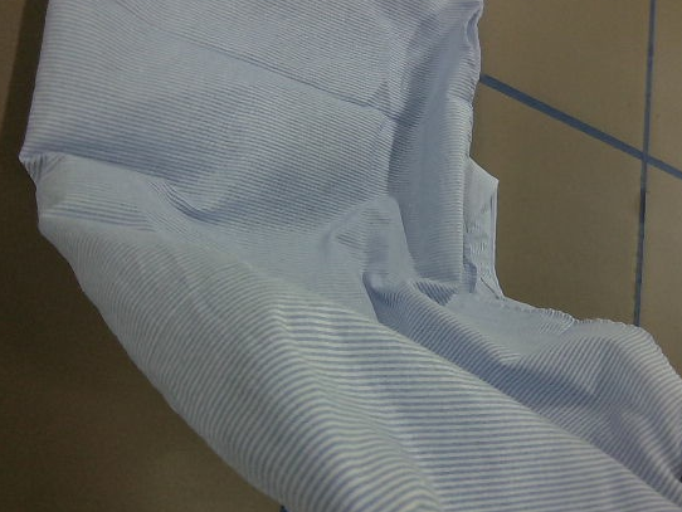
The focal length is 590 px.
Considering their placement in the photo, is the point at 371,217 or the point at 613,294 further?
the point at 613,294

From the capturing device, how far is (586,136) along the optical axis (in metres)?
0.598

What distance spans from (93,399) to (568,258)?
440 mm

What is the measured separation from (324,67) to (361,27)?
0.048 metres

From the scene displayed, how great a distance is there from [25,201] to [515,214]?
0.393 m

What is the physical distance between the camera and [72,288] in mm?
339

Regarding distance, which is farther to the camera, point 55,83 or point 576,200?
point 576,200

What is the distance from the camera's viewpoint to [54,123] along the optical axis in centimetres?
32.3

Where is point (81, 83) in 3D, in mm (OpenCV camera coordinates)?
(-145, -97, 332)

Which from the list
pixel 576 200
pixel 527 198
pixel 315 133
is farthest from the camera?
pixel 576 200

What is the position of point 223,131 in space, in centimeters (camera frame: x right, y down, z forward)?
(-7.4, -7.9, 37.2)

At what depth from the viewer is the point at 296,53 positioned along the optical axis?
0.414 m

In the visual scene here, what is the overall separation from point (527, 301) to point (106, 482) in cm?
37.5

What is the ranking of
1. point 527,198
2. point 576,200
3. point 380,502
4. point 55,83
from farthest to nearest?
point 576,200
point 527,198
point 55,83
point 380,502

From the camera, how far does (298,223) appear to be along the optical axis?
1.356 feet

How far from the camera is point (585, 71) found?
0.603m

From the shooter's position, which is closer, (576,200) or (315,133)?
(315,133)

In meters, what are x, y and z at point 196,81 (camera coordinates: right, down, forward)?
(-0.090, -0.109, 0.368)

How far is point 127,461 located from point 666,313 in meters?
0.589

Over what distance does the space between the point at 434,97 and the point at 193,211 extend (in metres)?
0.225

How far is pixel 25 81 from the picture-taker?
33.2cm

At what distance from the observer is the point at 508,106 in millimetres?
537

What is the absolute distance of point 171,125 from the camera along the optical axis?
354 millimetres
